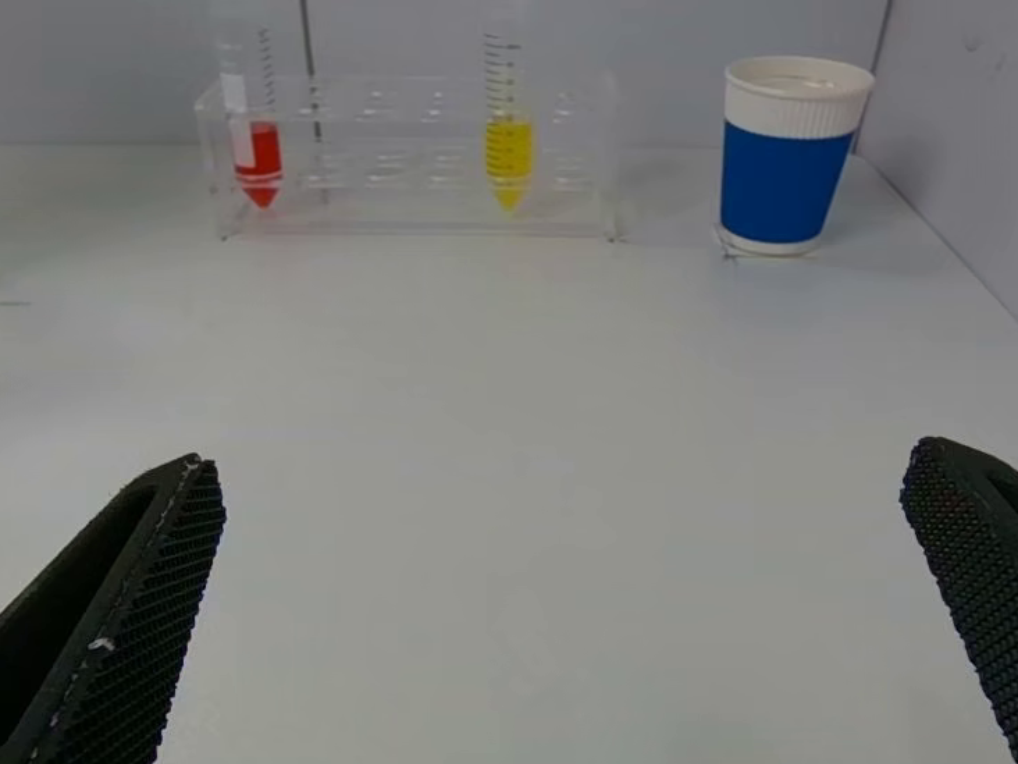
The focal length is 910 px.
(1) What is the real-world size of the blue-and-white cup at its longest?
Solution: around 4.3 in
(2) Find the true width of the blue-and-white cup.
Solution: around 2.5 in
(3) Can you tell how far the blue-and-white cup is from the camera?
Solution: around 18.0 in
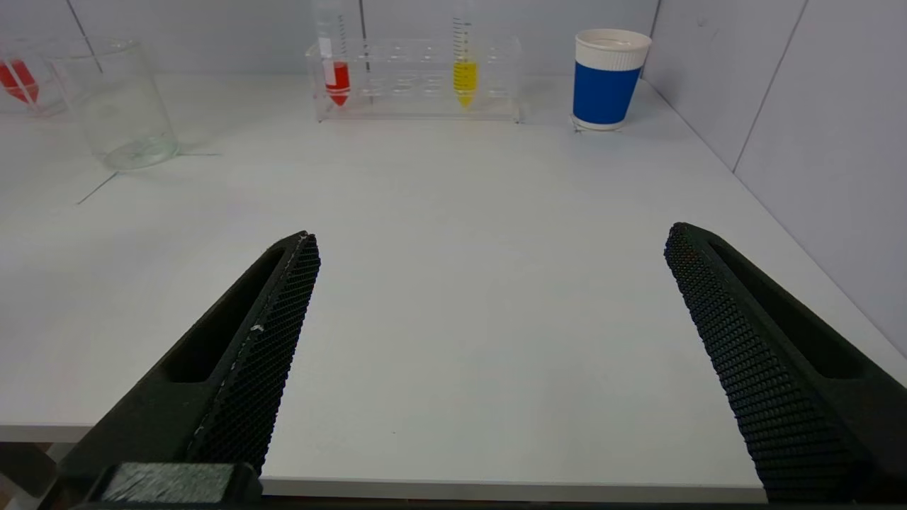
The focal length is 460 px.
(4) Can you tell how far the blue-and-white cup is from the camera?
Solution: around 17.9 in
